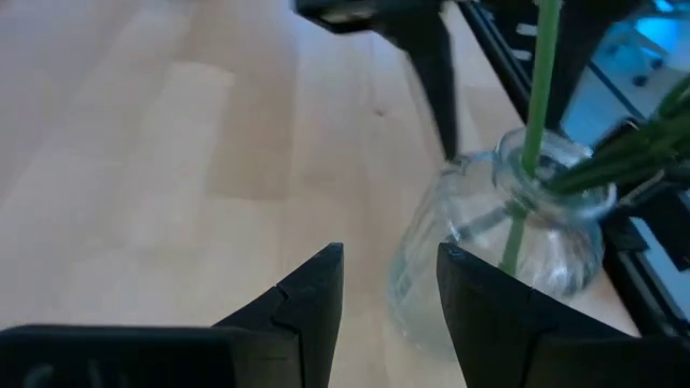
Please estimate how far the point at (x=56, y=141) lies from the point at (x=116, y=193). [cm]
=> The distance from the point at (x=56, y=141) to the point at (x=116, y=193) is 5.9 cm.
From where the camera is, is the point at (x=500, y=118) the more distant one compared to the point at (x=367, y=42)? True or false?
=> False.
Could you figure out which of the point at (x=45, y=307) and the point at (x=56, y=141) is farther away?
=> Between the point at (x=45, y=307) and the point at (x=56, y=141), the object deeper in the scene is the point at (x=56, y=141).
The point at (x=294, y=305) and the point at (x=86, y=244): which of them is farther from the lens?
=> Ranking the point at (x=294, y=305) and the point at (x=86, y=244) by depth, the farther comes out as the point at (x=86, y=244).
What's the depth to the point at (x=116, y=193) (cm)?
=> The point at (x=116, y=193) appears at a camera distance of 18.8 cm.
